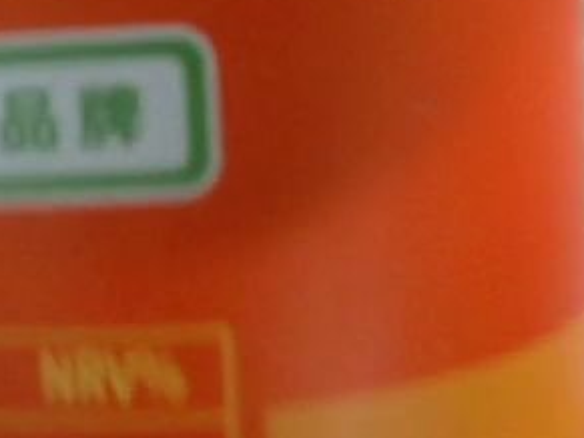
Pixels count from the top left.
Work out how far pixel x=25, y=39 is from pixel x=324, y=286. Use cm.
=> 2.3 centimetres.
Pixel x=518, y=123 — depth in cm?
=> 5.7 centimetres.
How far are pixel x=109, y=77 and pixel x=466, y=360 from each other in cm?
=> 2.9 centimetres.
